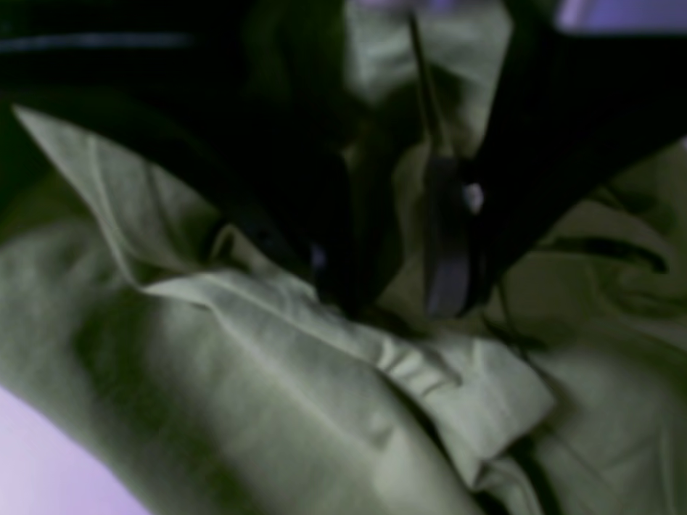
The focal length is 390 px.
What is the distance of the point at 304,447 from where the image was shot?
0.10m

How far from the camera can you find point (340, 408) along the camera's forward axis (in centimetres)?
10.3

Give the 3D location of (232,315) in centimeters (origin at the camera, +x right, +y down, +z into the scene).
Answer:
(-2.9, 1.5, 10.5)

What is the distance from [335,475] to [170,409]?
45 millimetres

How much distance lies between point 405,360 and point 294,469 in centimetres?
3.9

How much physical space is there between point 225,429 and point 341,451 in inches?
1.19

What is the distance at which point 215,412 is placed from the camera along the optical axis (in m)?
0.10

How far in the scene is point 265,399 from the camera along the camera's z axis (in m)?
0.11

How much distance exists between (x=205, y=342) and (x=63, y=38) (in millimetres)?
81

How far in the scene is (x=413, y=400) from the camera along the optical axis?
0.10 meters

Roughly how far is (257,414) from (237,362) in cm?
1.4

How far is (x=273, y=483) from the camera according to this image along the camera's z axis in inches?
4.05

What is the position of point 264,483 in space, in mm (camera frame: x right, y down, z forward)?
(-20, 57, 103)

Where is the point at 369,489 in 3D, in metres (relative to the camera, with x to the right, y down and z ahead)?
(0.007, 0.061, 0.103)

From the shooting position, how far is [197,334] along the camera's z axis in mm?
109

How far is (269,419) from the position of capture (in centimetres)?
10.5

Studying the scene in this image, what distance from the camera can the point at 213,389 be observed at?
4.17 inches

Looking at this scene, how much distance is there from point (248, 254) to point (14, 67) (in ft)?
0.22
